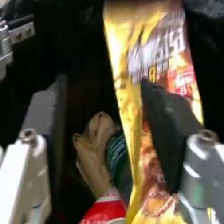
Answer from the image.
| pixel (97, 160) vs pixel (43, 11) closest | Pixel (43, 11) |
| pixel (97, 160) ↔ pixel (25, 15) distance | 0.22 meters |
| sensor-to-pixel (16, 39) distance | 0.20 meters |
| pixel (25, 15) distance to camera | 0.22 meters |
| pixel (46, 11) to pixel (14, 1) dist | 0.04 meters |
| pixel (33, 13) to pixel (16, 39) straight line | 0.04 meters |
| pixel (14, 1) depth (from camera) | 0.21 meters |
